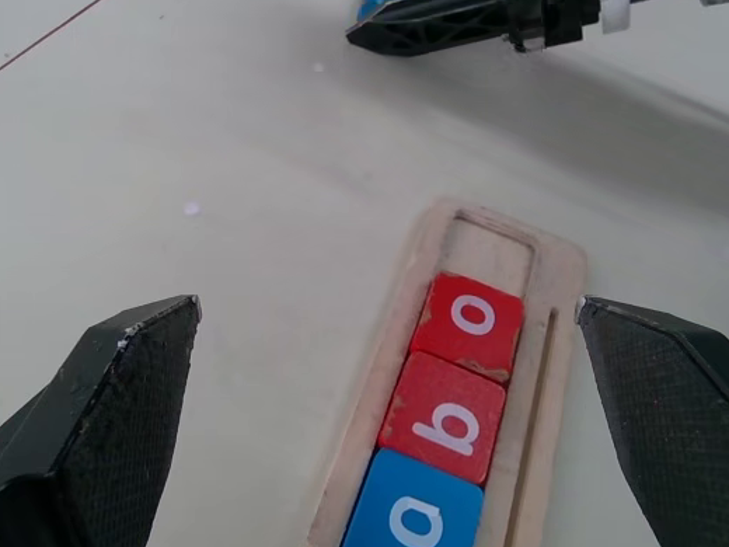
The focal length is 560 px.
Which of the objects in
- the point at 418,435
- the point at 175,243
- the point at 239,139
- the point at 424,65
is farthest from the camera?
the point at 424,65

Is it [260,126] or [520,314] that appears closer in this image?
[520,314]

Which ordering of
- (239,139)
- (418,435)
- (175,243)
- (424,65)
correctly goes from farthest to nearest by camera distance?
(424,65)
(239,139)
(175,243)
(418,435)

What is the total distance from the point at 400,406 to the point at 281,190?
0.294ft

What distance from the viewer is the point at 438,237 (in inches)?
7.84

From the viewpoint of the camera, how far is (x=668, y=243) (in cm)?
21.8

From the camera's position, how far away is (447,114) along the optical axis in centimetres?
23.4

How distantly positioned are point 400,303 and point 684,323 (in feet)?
0.355

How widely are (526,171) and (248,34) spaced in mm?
131

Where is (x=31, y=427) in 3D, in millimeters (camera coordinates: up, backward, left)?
(-17, -61, 38)

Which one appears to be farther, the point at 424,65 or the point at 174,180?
the point at 424,65

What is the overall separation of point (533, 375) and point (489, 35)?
13.6cm

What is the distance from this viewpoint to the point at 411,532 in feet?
0.456

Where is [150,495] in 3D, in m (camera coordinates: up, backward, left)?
(-0.032, -0.078, 0.031)

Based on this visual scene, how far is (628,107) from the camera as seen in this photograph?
254 millimetres

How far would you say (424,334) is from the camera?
170mm

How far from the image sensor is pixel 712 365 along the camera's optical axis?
0.070 metres

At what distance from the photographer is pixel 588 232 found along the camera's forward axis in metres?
0.215

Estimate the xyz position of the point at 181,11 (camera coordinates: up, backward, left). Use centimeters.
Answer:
(11.4, -23.5, 7.9)

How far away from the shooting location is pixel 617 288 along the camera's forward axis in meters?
0.204

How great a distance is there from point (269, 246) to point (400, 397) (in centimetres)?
6.8

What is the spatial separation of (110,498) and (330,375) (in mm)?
105
